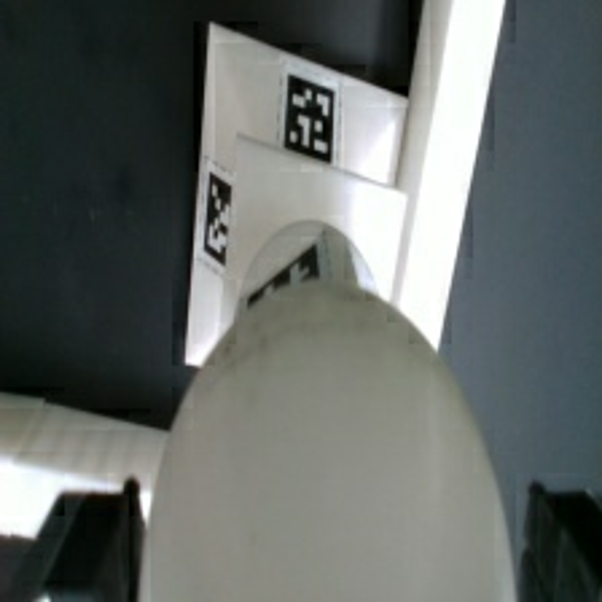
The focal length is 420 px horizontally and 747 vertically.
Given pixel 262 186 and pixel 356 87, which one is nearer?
pixel 262 186

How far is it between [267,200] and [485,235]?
0.415ft

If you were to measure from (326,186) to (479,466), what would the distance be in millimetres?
82

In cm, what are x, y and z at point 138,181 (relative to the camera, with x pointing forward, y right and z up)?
(18.8, -7.4, 2.9)

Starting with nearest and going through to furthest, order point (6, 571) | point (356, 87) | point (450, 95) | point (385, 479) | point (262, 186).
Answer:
point (385, 479) → point (262, 186) → point (450, 95) → point (356, 87) → point (6, 571)

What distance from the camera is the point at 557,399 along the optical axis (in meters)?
0.235

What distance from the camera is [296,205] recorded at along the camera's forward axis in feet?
0.457

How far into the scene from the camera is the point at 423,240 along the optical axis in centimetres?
17.7

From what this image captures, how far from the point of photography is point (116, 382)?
204 mm

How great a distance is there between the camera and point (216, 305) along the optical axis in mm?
189

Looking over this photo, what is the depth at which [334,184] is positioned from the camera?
0.140 meters

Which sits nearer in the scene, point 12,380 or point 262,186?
point 262,186

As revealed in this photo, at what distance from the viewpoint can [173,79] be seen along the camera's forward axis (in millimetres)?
183

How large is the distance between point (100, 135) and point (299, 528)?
0.530ft

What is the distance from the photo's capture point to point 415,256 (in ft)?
0.583

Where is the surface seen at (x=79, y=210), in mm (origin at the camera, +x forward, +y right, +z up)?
(188, -99, 21)

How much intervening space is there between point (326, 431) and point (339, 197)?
0.273ft

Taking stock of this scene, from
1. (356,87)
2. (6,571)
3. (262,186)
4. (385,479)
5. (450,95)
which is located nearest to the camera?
(385,479)

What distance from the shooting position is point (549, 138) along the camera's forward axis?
208 millimetres

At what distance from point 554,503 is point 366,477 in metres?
0.039

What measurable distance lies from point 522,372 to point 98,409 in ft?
0.716

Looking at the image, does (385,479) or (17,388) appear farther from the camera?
(17,388)

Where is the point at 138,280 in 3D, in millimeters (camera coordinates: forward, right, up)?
(196, -77, 4)
